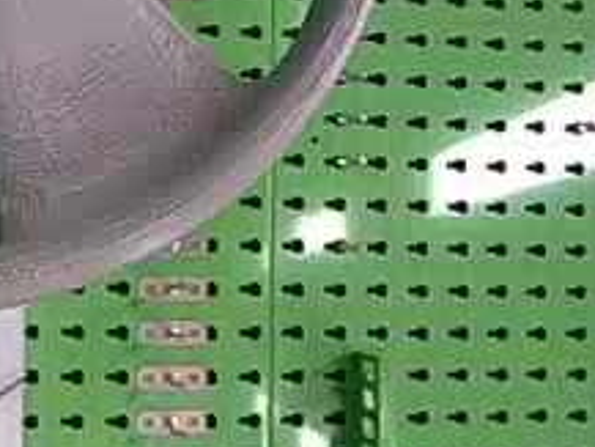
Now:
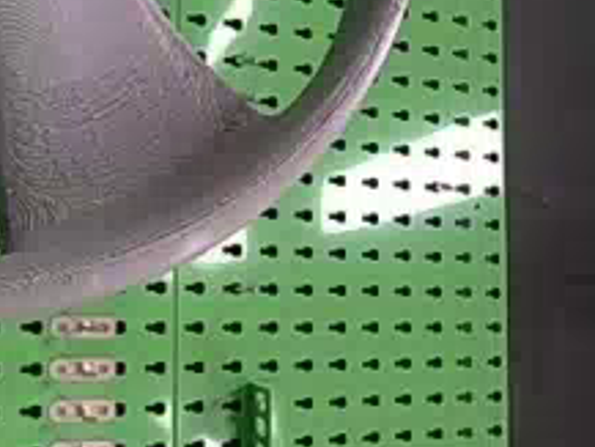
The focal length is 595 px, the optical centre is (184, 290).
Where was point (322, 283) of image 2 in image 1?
[439, 241]
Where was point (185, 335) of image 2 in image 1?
[282, 298]
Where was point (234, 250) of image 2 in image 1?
[337, 205]
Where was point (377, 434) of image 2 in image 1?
[504, 413]
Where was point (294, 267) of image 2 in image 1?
[407, 222]
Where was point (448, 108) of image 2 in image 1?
[594, 34]
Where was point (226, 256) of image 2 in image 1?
[327, 211]
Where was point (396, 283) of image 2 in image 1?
[528, 241]
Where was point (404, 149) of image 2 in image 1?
[538, 85]
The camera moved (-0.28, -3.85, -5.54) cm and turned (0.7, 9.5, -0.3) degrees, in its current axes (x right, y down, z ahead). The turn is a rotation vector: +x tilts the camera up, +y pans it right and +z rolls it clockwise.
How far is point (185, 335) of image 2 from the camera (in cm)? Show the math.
In image 1: (282, 298)
Lens distortion: small
With the camera's turn undone = (282, 298) rotated by (-0.7, -9.5, 0.3) degrees = (182, 305)
Shift in y = 305 - 335 = -30 px
Pixels from centre = 305 - 290 = 15 px
Depth = (focal length * move down - pixels from centre * move ahead) / shift = (595 * (-3.85) - 15 * (-5.54)) / (-30) = (-2290.75 - (-83.1)) / (-30) = -2207.65 / (-30) = 73.6 cm
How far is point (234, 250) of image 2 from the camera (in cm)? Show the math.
In image 1: (337, 205)
Lens distortion: small
With the camera's turn undone = (337, 205) rotated by (-0.7, -9.5, 0.3) degrees = (235, 215)
Shift in y = 215 - 250 = -35 px
Pixels from centre = 215 - 290 = -75 px
Depth = (focal length * move down - pixels from centre * move ahead) / shift = (595 * (-3.85) - (-75) * (-5.54)) / (-35) = (-2290.75 - 415.5) / (-35) = -2706.25 / (-35) = 77.3 cm
